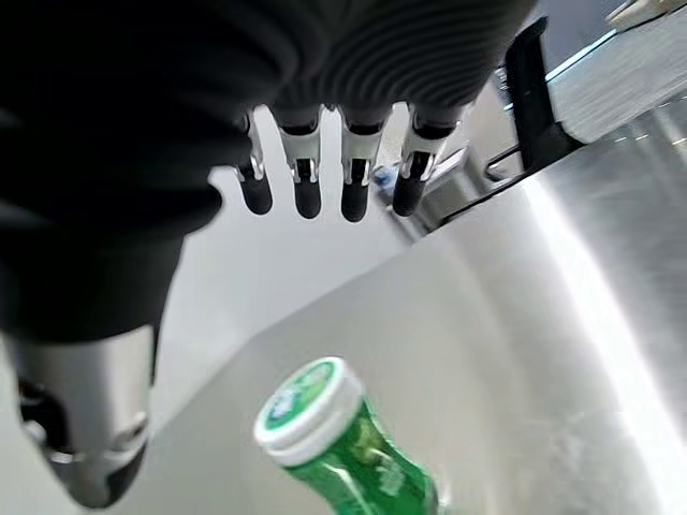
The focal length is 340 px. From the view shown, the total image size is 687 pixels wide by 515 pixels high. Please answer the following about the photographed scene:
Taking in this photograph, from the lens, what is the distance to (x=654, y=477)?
15.4 centimetres

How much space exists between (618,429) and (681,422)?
2.7cm

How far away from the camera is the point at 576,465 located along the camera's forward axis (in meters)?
0.179

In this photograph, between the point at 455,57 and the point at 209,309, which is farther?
the point at 209,309

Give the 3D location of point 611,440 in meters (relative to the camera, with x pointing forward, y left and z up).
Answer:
(0.177, -0.149, -0.087)

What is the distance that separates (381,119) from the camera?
0.445ft

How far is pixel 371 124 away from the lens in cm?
14.0

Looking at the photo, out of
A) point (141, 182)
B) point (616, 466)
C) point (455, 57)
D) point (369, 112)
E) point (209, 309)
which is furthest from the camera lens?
point (209, 309)

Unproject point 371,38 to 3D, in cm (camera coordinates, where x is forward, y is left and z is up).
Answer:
(6.3, -0.8, 4.4)

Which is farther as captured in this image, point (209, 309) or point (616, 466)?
point (209, 309)

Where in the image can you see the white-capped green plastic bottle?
(350,451)

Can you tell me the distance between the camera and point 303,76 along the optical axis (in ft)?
0.223

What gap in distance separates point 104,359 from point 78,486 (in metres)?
0.032

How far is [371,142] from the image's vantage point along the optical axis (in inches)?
6.12

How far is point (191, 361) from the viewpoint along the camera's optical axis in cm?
72.0

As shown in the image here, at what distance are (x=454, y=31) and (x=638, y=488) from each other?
21.0 cm

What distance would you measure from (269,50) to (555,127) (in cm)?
109.4

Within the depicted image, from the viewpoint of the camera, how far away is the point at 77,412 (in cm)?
5.8
